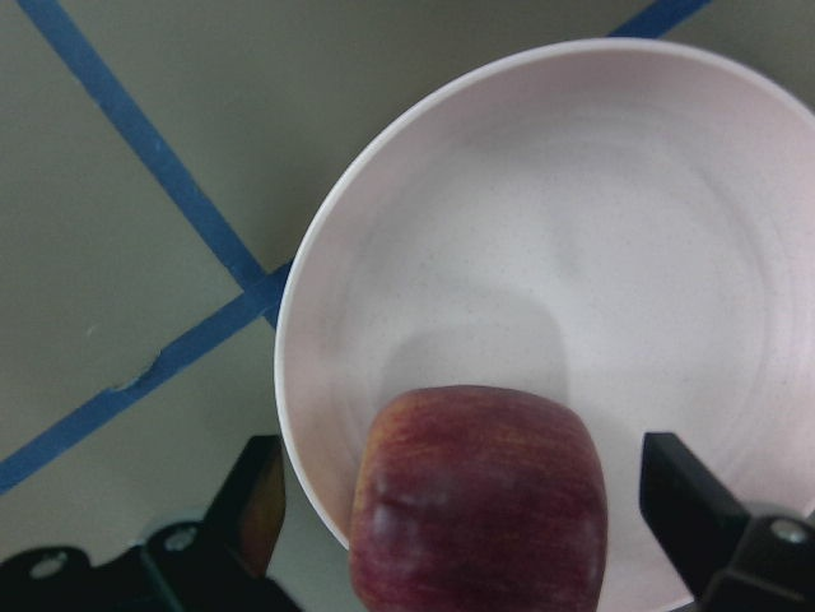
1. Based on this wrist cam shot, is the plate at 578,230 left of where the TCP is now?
no
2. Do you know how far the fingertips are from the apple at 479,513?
0.7 in away.
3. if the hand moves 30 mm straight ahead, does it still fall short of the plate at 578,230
yes
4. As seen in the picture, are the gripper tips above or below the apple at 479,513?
In the picture, the gripper tips are above the apple at 479,513.
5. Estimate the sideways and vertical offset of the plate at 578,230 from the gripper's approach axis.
You'd move 1.6 in to the right and 2.1 in up.
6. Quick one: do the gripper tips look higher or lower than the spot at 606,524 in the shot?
In the shot, the gripper tips appear higher than the spot at 606,524.
